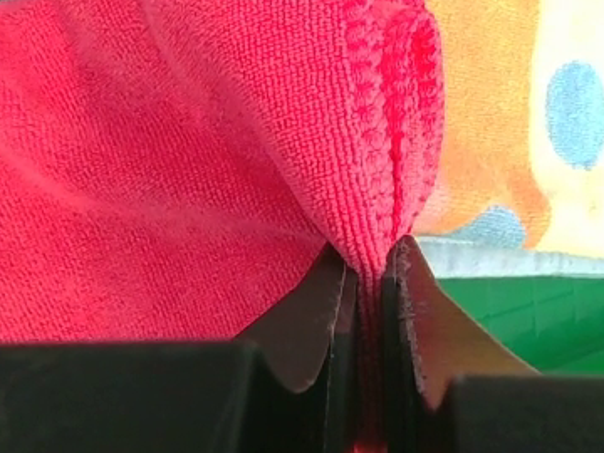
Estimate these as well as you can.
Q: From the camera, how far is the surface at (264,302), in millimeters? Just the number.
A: 142
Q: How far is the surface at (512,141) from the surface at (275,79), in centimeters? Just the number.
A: 14.7
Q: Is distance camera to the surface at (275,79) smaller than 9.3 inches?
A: yes
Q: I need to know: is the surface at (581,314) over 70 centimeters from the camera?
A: no
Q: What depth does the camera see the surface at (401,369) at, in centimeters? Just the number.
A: 7.6
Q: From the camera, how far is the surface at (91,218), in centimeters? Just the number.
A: 14.8
